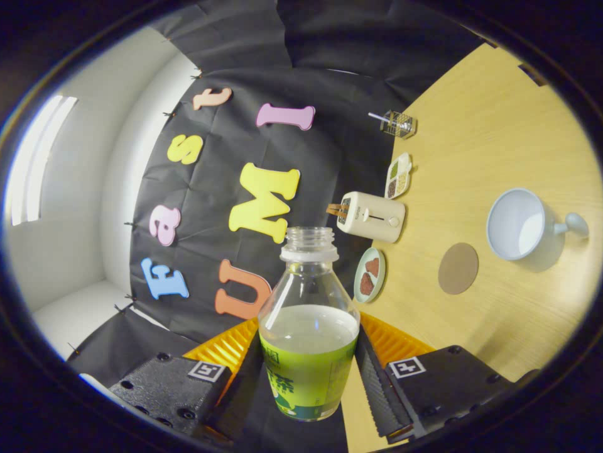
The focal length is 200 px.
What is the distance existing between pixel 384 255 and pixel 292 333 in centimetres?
62.8

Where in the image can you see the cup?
(521, 224)

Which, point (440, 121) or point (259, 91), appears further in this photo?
point (259, 91)

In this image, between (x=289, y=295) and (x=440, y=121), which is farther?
(x=440, y=121)

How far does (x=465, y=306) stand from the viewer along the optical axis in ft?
0.721

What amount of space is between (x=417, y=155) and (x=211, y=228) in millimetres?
936

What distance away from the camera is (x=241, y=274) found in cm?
87.6

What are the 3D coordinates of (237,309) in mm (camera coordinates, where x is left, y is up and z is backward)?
(314, -461, -873)

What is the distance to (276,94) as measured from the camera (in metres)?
0.841

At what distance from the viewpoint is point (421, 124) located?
1.780 ft

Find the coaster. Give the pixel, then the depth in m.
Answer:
[458, 268], 0.283 m

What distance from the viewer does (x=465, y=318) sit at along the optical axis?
20.4 centimetres

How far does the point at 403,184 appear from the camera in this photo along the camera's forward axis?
54.3 centimetres

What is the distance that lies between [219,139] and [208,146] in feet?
0.242

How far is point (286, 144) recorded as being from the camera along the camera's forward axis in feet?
2.794

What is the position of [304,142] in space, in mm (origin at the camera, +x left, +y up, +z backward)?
(-9, 431, -837)

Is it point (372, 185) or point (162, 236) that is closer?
point (372, 185)

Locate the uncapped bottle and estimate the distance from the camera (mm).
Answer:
(309,340), 86 mm

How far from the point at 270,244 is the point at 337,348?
796 mm

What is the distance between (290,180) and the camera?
85.5 cm
